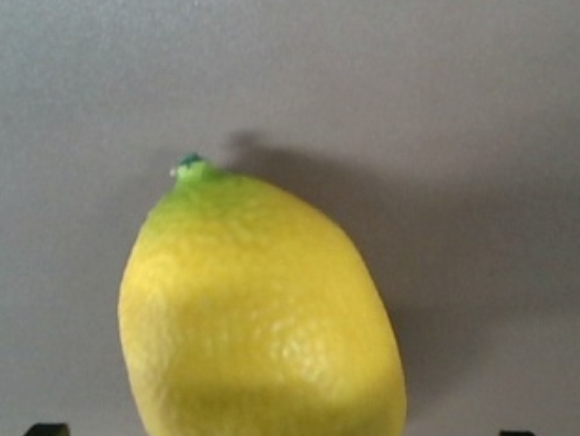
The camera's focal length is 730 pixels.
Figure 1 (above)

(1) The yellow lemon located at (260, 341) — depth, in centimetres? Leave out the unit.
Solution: 15.0
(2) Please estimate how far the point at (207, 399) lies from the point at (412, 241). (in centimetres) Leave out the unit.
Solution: 7.3
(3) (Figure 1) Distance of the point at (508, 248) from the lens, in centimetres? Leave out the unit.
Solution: 19.1
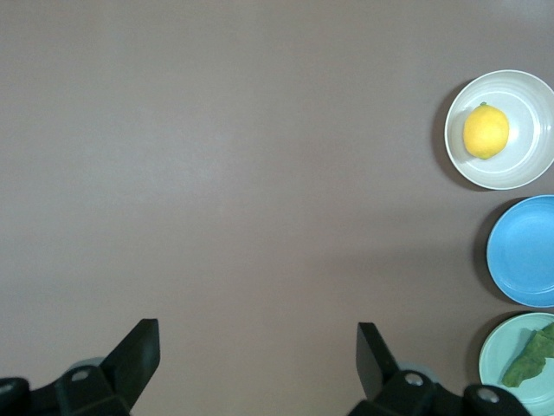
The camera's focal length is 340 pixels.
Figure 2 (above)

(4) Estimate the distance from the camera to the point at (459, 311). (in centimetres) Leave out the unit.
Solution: 61.3
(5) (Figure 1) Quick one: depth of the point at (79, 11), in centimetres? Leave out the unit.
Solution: 18.6
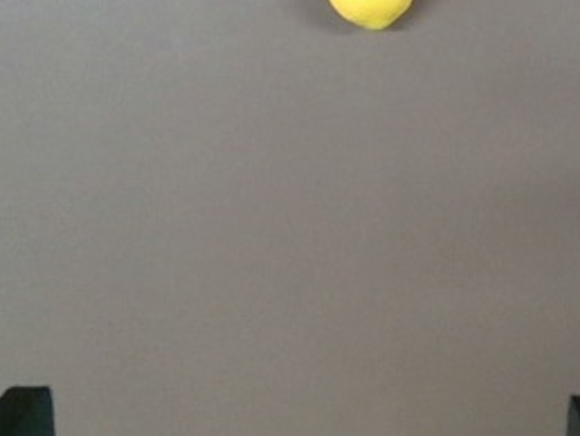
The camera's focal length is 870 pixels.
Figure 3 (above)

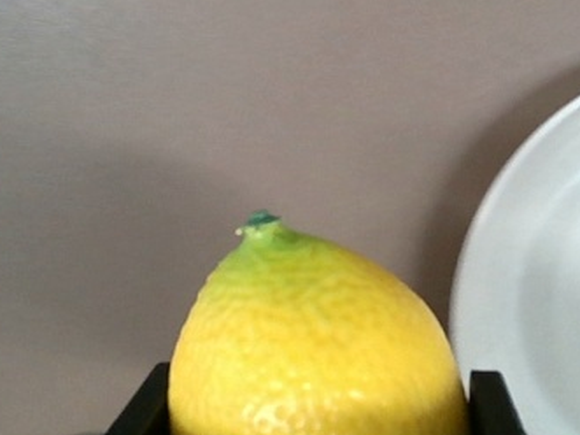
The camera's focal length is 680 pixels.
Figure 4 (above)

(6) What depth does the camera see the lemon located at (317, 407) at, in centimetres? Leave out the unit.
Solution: 12.7
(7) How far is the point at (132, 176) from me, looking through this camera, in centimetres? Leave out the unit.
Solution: 27.3
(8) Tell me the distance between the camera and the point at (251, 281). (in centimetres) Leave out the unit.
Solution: 14.3
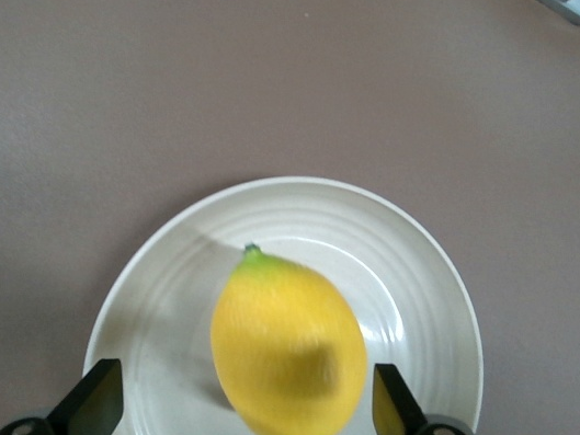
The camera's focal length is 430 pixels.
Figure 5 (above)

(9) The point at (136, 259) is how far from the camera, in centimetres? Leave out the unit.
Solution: 18.2
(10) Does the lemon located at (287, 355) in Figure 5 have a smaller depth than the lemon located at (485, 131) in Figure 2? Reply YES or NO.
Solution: YES
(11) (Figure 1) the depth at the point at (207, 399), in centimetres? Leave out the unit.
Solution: 15.4
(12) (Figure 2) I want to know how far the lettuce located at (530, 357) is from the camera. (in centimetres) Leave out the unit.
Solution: 59.8
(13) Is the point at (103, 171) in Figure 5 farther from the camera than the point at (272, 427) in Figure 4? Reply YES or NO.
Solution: YES
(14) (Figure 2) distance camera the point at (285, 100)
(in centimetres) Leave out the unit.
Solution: 58.6
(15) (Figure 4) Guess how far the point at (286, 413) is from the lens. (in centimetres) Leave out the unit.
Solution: 12.7
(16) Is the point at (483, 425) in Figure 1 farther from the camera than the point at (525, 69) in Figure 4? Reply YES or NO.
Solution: NO
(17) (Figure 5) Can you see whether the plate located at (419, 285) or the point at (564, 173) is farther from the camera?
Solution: point at (564, 173)
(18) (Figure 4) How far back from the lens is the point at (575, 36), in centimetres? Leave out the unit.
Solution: 24.7
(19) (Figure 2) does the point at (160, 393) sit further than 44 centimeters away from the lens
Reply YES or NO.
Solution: YES
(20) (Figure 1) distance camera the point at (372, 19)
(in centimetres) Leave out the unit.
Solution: 17.4
